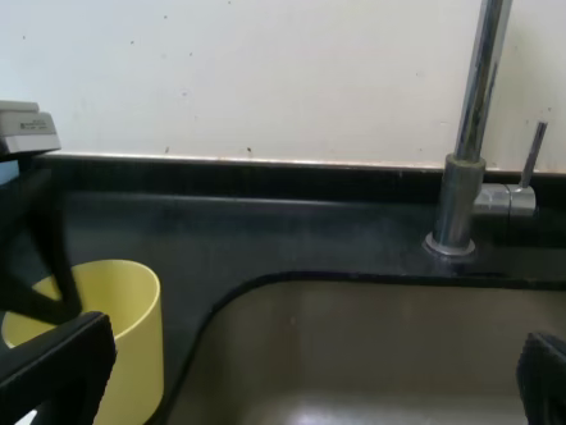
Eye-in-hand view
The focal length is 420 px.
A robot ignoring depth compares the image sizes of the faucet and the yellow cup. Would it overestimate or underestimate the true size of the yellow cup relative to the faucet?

overestimate

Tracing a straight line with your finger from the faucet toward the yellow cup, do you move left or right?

left

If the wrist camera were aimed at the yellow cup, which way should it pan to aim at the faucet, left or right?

right

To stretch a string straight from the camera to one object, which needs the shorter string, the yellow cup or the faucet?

the yellow cup

